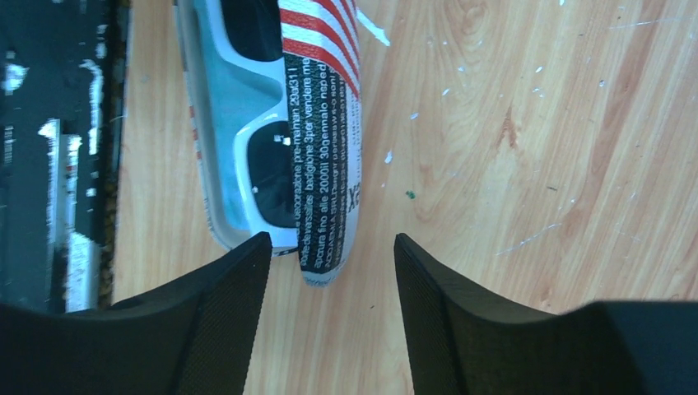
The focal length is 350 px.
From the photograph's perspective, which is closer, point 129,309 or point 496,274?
point 129,309

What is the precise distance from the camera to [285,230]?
0.584ft

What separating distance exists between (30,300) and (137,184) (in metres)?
0.090

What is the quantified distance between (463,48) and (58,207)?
0.750 ft

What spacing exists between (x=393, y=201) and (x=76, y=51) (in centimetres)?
17.5

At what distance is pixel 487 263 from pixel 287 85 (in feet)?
0.562

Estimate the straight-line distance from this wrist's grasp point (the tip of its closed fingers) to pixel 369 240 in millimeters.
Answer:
62

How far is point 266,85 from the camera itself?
0.163 meters

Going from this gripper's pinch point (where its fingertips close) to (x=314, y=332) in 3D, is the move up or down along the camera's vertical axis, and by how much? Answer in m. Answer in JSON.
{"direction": "down", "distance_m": 0.065}

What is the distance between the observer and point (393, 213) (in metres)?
0.205

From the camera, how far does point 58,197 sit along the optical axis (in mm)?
181

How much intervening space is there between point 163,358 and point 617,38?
256 millimetres

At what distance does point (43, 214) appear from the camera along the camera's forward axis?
18.2 cm

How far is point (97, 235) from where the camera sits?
0.619 ft

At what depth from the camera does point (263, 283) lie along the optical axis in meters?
0.139

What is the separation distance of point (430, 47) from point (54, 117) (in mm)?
192

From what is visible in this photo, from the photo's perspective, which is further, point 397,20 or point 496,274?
point 496,274

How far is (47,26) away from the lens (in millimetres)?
163

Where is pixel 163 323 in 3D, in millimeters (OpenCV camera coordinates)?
(-33, 23, 64)

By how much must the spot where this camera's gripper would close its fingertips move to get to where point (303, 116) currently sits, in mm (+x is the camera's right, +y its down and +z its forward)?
(-7, -44, -38)

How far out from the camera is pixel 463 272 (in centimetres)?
21.9

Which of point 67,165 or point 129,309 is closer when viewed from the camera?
point 129,309

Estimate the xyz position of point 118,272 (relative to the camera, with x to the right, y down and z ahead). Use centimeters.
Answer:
(-12.6, 4.3, 19.4)

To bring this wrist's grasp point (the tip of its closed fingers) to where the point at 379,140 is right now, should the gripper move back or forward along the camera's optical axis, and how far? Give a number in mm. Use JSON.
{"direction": "forward", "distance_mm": 45}

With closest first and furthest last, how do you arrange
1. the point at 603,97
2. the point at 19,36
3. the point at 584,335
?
the point at 584,335, the point at 19,36, the point at 603,97

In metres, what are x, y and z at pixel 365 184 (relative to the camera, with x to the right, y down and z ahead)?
(0.011, -0.006, 0.199)

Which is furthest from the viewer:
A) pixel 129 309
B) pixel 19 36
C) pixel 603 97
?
pixel 603 97
